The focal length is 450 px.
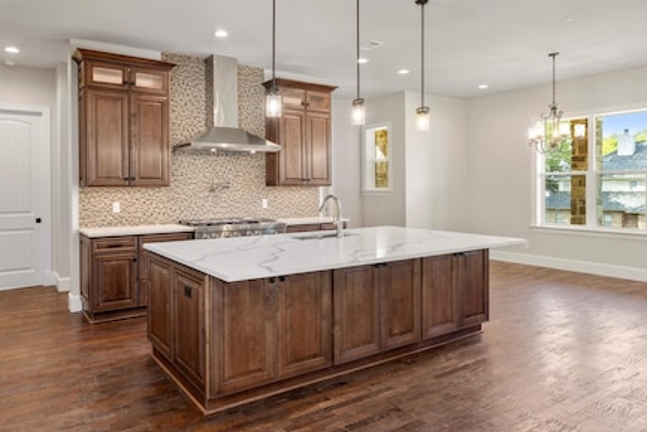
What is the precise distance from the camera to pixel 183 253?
2.98 m

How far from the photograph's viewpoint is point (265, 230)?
17.6 ft

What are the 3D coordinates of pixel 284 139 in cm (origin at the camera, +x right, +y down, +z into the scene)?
(-53, -102, 596)

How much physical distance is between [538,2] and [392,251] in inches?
105

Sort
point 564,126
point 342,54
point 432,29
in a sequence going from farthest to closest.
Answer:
point 564,126
point 342,54
point 432,29

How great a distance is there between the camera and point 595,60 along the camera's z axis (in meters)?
6.19

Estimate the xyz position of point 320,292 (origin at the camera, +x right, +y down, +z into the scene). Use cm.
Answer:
(-3, 50, 305)

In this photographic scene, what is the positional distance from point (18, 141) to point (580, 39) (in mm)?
6876

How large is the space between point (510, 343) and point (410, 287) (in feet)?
3.82

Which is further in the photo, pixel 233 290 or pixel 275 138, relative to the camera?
pixel 275 138

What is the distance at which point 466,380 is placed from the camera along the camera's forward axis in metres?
3.34

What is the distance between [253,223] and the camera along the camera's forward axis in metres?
5.30

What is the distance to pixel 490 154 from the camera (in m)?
8.37

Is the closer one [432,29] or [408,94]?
[432,29]

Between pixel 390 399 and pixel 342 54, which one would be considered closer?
pixel 390 399

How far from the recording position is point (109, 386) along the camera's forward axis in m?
3.00

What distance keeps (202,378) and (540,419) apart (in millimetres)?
1964

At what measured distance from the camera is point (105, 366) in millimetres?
3314

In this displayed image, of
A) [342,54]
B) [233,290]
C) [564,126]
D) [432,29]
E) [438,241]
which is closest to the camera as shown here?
[233,290]

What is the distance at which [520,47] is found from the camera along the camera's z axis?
5.47 m

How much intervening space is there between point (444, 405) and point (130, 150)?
3.82m

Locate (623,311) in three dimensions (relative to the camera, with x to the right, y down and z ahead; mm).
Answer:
(3094, 979, 5199)

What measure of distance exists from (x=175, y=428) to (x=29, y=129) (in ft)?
16.1
